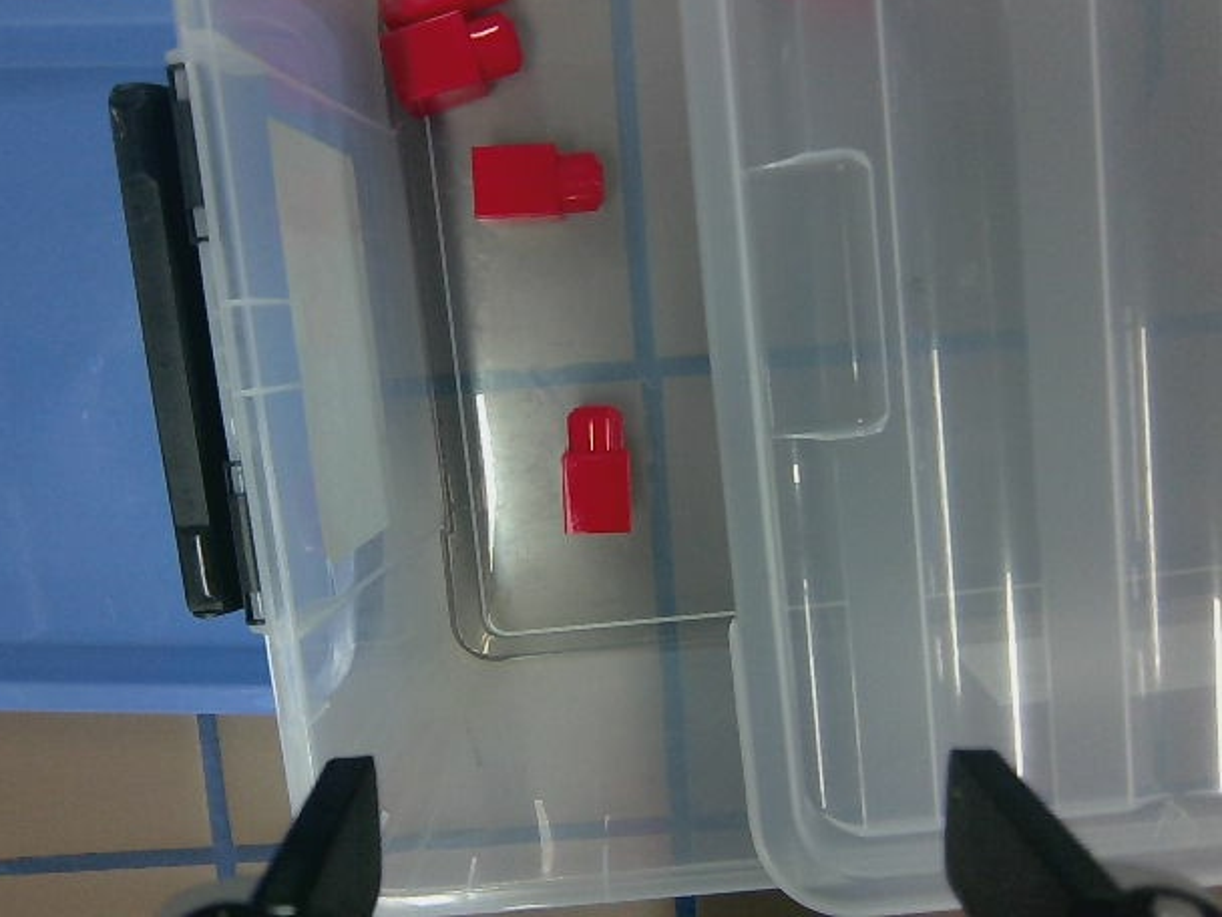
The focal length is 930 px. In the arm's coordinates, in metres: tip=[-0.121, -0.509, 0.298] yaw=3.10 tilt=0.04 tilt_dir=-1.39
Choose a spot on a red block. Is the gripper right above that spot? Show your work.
Red block: at (593, 465)
Going straight down, the gripper lands at: (621, 518)
Error right in the image ≈ -0.012 m
Error up in the image ≈ 0.025 m
Image right, in the arm's axes = (cos(yaw), sin(yaw)) = (cos(3.10), sin(3.10)) = (-0.999, 0.042)
Image up, in the arm's axes = (-sin(yaw), cos(yaw)) = (-0.042, -0.999)
Move = error right · image right + error up · image up = -0.012 · (-0.999, 0.042) + 0.025 · (-0.042, -0.999) = (0.011, -0.025) m
Target = tip + move = (-0.121, -0.509) + (0.011, -0.025) = (-0.110, -0.534) m
Length of the move = √(0.011² + (-0.025)²) = 0.027 m
Lined up (within 0.02 m)? 0.027 ≥ 0.02, so no
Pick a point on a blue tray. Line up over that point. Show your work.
Blue tray: at (63, 614)
Going straight down, the gripper lands at: (621, 518)
Error right in the image ≈ -0.285 m
Error up in the image ≈ -0.050 m
Image right, in the arm's axes = (cos(yaw), sin(yaw)) = (cos(3.10), sin(3.10)) = (-0.999, 0.042)
Image up, in the arm's axes = (-sin(yaw), cos(yaw)) = (-0.042, -0.999)
Move = error right · image right + error up · image up = -0.285 · (-0.999, 0.042) + (-0.050) · (-0.042, -0.999) = (0.287, 0.038) m
Target = tip + move = (-0.121, -0.509) + (0.287, 0.038) = (0.166, -0.471) m
Length of the move = √(0.287² + 0.038²) = 0.290 m
Already lined up (within 0.02 m)? 0.290 ≥ 0.02, so no
